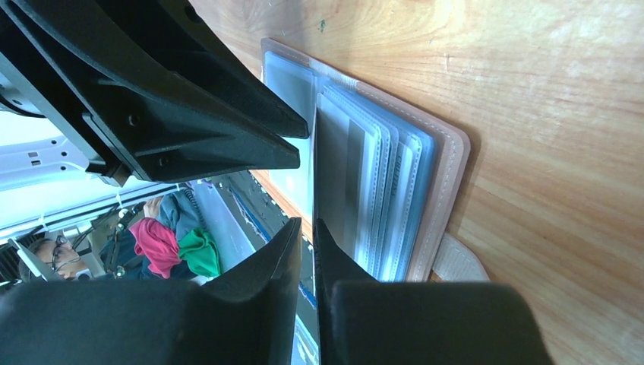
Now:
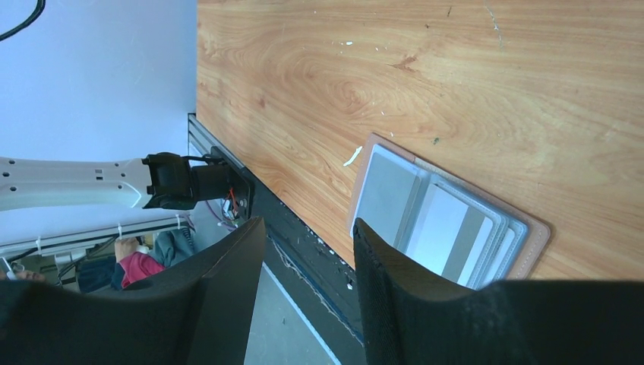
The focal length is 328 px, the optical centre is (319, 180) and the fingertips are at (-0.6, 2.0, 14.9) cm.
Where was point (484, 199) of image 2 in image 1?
[381, 104]
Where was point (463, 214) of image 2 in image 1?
[347, 131]
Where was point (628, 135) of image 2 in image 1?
out of view
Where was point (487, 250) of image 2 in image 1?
[378, 185]
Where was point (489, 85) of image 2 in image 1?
out of view
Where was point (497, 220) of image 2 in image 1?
[382, 134]
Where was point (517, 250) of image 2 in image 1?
[424, 180]
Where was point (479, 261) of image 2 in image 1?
[370, 203]
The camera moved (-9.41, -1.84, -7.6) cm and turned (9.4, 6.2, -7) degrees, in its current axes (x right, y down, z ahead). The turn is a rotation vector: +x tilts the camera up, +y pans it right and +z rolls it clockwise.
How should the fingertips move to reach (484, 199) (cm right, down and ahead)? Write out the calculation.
In image 1: (381, 104)
Lens distortion: small
Corrected for the turn = (381, 104) rotated by (-9.4, -6.2, 7) degrees = (349, 165)
Shift in x = 349 - 484 = -135 px
Pixels from centre = 349 - 319 = 30 px
Depth = (focal length * move right - pixels from centre * move ahead) / shift = (328 * (-9.41) - 30 * (-7.6)) / (-135) = (-3086.48 - (-228)) / (-135) = -2858.48 / (-135) = 21.2 cm
Right of the camera = (x - centre x) * depth / focal length = (484 - 319) * 21.2 / 328 = 10.7 cm
Down from the camera = (y - centre y) * depth / focal length = (199 - 180) * 21.2 / 328 = 1.2 cm
From the fingertips = (right, down, depth) - fingertips = (10.7, 1.2, 21.2) - (-0.6, 2.0, 14.9) = (11.3, -0.8, 6.3) cm
Would closing now pinch that exact spot? no
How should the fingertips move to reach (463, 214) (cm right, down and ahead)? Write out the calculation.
In image 1: (347, 131)
Lens distortion: small
Corrected for the turn = (347, 131) rotated by (-9.4, -6.2, 7) degrees = (314, 187)
Shift in x = 314 - 463 = -149 px
Pixels from centre = 314 - 319 = -5 px
Depth = (focal length * move right - pixels from centre * move ahead) / shift = (328 * (-9.41) - (-5) * (-7.6)) / (-149) = (-3086.48 - 38) / (-149) = -3124.48 / (-149) = 21.0 cm
Right of the camera = (x - centre x) * depth / focal length = (463 - 319) * 21.0 / 328 = 9.2 cm
Down from the camera = (y - centre y) * depth / focal length = (214 - 180) * 21.0 / 328 = 2.2 cm
From the fingertips = (right, down, depth) - fingertips = (9.2, 2.2, 21.0) - (-0.6, 2.0, 14.9) = (9.8, 0.2, 6.1) cm
Would closing now pinch that exact spot? no
